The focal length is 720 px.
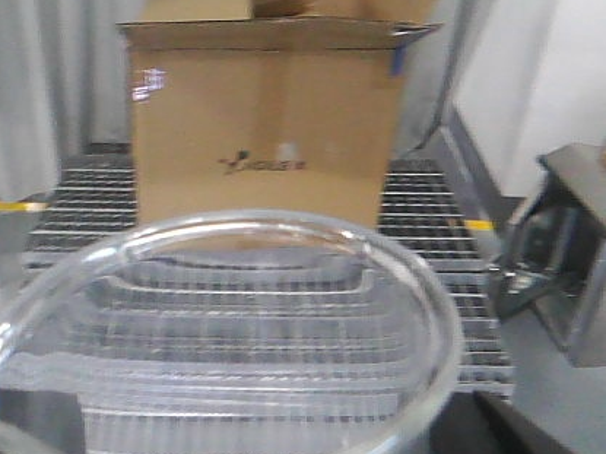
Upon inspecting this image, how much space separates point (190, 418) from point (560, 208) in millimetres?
992

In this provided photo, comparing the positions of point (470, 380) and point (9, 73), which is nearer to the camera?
point (470, 380)

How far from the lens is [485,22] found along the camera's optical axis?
1.877 metres

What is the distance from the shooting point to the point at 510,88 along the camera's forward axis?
192.7 centimetres

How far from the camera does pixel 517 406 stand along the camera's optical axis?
151.6 cm

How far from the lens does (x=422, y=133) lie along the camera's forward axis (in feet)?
6.556

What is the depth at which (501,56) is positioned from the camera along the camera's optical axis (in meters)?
1.956

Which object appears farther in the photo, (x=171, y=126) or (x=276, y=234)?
(x=171, y=126)

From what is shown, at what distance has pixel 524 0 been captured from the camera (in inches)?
72.48

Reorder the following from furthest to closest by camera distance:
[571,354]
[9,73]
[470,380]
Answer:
[9,73] → [571,354] → [470,380]

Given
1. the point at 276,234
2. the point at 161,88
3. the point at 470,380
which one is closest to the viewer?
the point at 276,234

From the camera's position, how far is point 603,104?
1.875 metres

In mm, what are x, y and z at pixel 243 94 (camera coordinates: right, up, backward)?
(-109, 242, -1314)

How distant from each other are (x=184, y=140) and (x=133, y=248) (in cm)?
121.2

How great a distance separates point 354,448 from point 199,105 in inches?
49.52

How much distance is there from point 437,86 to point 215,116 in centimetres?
79.8

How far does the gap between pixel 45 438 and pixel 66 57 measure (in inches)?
75.09

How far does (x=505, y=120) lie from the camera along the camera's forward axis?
1.975 metres

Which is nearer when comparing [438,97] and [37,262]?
[37,262]

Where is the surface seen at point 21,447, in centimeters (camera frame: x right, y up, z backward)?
(-4.1, -3.2, -10.2)

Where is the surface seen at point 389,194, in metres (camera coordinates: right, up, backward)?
(0.207, 0.078, -1.776)

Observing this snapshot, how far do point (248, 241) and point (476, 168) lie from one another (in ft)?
6.777

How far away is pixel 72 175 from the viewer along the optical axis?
1.796 metres
